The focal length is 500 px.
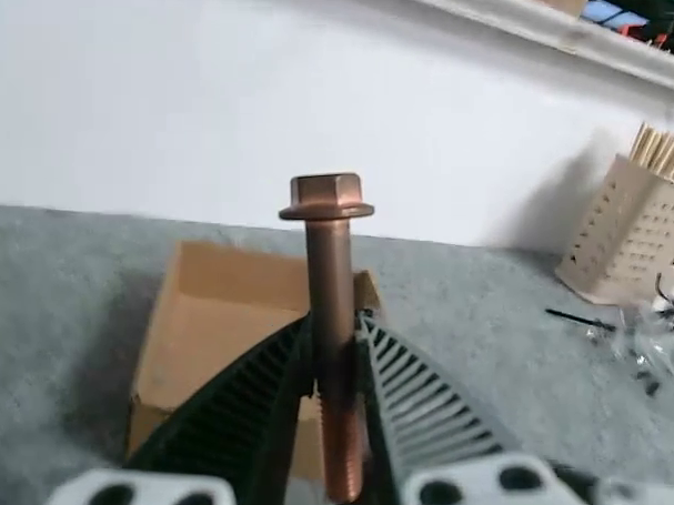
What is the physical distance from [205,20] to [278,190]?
0.579 feet

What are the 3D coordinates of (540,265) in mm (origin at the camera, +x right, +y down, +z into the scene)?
(270, 18, 664)

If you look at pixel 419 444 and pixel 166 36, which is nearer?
pixel 419 444

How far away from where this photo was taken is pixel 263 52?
46.8 centimetres

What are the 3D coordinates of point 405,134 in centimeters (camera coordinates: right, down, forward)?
(7.7, -13.1, 55.8)

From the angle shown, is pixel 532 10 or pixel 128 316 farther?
pixel 532 10

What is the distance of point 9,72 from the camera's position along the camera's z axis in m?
0.410

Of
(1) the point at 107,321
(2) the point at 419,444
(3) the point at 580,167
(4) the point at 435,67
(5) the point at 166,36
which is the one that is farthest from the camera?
(3) the point at 580,167

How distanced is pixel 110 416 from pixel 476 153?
47.7 centimetres

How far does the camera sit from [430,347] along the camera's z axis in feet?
1.426

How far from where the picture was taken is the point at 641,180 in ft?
1.818

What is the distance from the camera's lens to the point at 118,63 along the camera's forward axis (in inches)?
17.04

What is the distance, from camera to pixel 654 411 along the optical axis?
44.2cm

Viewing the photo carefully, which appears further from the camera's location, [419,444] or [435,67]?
[435,67]

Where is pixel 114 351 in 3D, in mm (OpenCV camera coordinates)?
(-150, 67, 341)

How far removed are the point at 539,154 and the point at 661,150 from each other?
0.436 ft

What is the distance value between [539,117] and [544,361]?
297 millimetres

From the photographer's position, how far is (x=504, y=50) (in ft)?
1.774

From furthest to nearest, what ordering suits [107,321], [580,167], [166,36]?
[580,167] → [166,36] → [107,321]

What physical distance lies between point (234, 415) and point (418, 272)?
0.476m

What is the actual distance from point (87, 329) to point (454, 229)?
0.449 metres

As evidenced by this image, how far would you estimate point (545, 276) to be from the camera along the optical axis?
63.7 centimetres

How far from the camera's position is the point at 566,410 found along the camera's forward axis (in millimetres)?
412
